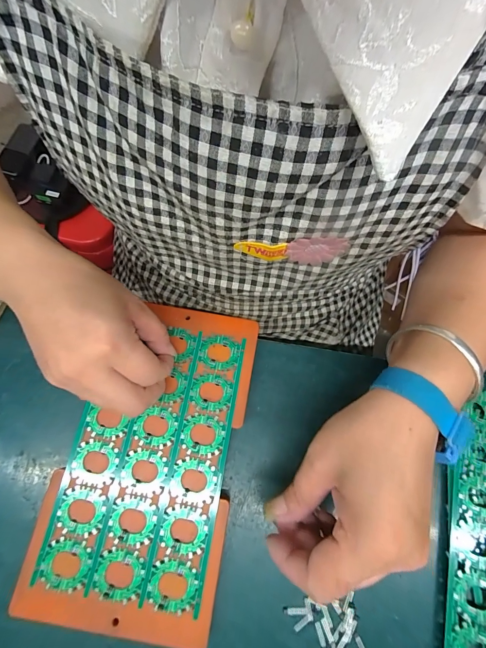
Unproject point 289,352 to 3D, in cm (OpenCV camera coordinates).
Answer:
(4.4, 2.7, 28.3)

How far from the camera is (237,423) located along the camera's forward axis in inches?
9.72

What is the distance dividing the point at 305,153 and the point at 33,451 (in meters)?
0.30

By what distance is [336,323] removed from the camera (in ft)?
1.13

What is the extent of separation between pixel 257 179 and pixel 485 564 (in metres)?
0.32

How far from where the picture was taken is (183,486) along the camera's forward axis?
0.761 ft

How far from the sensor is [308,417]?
261 millimetres

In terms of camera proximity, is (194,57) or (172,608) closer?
(194,57)

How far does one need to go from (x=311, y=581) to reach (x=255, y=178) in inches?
8.04

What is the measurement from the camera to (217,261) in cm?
22.4

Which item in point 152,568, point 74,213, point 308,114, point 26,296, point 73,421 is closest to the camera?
point 308,114

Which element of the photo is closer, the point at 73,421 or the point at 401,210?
the point at 401,210

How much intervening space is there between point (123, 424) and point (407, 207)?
250 mm

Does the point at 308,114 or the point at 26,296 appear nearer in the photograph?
the point at 308,114

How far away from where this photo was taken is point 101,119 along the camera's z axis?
15.7cm

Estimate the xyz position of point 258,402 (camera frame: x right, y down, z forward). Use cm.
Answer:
(1.4, 7.0, 26.8)

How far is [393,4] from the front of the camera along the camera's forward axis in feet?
0.31

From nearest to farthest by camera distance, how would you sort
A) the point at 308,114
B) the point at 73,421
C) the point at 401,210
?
the point at 308,114 → the point at 401,210 → the point at 73,421

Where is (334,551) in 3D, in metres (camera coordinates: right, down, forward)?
(0.046, 0.116, 0.153)

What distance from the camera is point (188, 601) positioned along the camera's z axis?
0.694ft

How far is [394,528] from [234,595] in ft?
0.51

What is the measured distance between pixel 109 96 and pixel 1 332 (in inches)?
9.51

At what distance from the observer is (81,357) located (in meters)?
0.18
